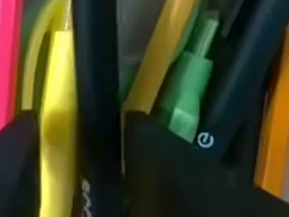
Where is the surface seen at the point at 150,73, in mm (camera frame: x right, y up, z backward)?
(1, 8, -112)

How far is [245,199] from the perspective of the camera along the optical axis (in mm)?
72

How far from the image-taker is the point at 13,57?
9.7 centimetres

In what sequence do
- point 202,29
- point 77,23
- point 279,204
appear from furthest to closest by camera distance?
1. point 202,29
2. point 77,23
3. point 279,204

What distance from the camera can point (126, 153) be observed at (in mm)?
104

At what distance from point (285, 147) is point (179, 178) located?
6.9 centimetres

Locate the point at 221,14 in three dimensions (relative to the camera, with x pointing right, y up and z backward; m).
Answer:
(0.019, 0.024, -0.122)

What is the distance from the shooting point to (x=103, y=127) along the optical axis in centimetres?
9.9

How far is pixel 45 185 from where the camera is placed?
102mm

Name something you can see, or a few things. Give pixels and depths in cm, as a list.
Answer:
- black pen (94, 52): 9.4 cm

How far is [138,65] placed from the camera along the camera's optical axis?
0.117 metres

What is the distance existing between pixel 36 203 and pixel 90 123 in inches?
0.80

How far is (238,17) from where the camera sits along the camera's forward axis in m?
0.122

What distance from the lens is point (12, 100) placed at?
99mm

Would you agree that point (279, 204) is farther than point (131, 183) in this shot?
No

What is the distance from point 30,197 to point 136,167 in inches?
0.98

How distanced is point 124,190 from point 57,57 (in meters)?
0.033

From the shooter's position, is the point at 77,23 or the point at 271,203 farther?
the point at 77,23
